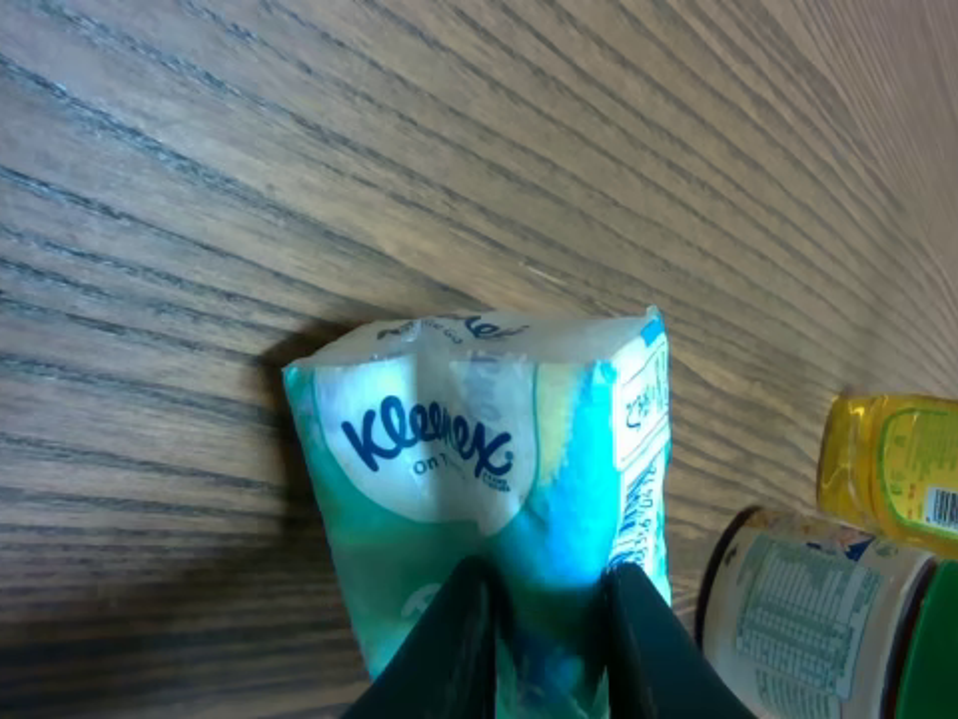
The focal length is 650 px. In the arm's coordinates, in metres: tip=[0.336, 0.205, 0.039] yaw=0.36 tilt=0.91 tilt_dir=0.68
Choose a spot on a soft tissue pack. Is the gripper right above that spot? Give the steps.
Soft tissue pack: pixel (481, 418)
Where the gripper would land: (569, 593)
Offset right in the picture ≈ -0.013 m
Offset up in the picture ≈ 0.030 m
Picture right, in the arm's axes = (cos(yaw), sin(yaw)) = (cos(0.36), sin(0.36)) = (0.936, 0.352)
Picture up, in the arm's axes = (-sin(yaw), cos(yaw)) = (-0.352, 0.936)
Move = offset right × picture right + offset up × picture up = -0.013 × (0.936, 0.352) + 0.030 × (-0.352, 0.936) = (-0.023, 0.024) m
Goal = tip + move = (0.336, 0.205) + (-0.023, 0.024) = (0.313, 0.229) m
Length of the move = √((-0.023)² + 0.024²) = 0.033 m
Lined up (within 0.02 m)? 0.033 ≥ 0.02, so no
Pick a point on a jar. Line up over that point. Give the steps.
Jar: pixel (853, 630)
Where the gripper would land: (569, 593)
Offset right in the picture ≈ 0.115 m
Offset up in the picture ≈ -0.058 m
Picture right, in the arm's axes = (cos(yaw), sin(yaw)) = (cos(0.36), sin(0.36)) = (0.936, 0.352)
Picture up, in the arm's axes = (-sin(yaw), cos(yaw)) = (-0.352, 0.936)
Move = offset right × picture right + offset up × picture up = 0.115 × (0.936, 0.352) + (-0.058) × (-0.352, 0.936) = (0.128, -0.014) m
Goal = tip + move = (0.336, 0.205) + (0.128, -0.014) = (0.464, 0.191) m
Length of the move = √(0.128² + (-0.014)²) = 0.129 m
Lined up before the move (within 0.02 m)? 0.129 ≥ 0.02, so no
